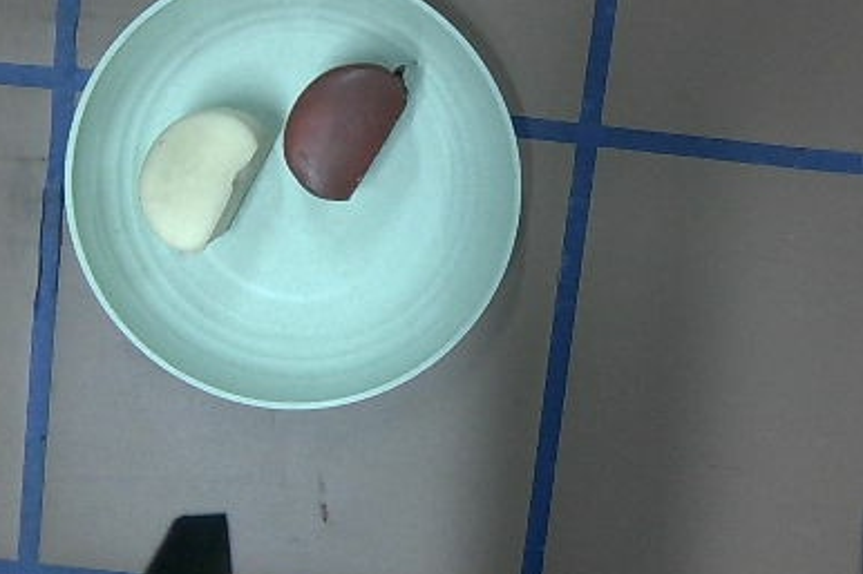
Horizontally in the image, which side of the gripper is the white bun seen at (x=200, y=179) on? Left
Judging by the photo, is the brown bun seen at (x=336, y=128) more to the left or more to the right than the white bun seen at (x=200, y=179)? Right
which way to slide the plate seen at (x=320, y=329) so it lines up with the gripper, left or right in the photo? Right
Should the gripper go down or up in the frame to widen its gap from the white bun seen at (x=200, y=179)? Down
